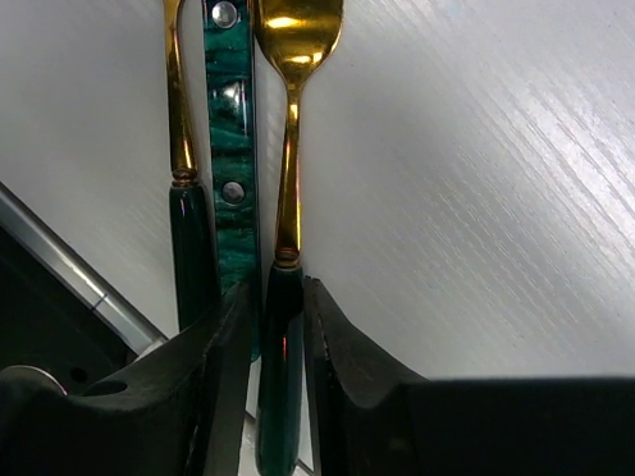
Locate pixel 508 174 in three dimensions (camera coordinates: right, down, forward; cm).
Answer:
(5.3, -1.7, 14.1)

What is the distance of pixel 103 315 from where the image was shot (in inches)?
6.63

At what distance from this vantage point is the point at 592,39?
0.127 metres

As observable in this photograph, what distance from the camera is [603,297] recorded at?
15.0 cm

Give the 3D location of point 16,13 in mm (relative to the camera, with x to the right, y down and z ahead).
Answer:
(-86, -64, 138)

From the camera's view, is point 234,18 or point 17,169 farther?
point 17,169

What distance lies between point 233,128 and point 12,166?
76 mm

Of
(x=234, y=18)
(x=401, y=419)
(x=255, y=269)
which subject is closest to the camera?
(x=401, y=419)

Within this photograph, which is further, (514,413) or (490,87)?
(490,87)

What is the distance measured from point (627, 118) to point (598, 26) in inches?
0.99

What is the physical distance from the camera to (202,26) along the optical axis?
0.129 metres

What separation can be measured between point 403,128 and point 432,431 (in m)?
0.116

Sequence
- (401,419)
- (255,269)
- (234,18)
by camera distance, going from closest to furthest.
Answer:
(401,419) → (234,18) → (255,269)

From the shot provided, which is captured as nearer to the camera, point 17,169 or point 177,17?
point 177,17

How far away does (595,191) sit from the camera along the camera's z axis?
5.52 inches

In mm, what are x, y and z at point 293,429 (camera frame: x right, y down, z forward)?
(-8, 65, 172)

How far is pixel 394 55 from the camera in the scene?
0.435 ft

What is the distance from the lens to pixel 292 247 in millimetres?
151

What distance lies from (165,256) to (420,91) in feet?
0.301

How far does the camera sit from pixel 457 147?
13.9 centimetres

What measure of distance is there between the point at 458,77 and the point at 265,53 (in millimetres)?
52

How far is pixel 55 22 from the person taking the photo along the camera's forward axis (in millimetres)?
138

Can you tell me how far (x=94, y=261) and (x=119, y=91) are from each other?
0.057 m
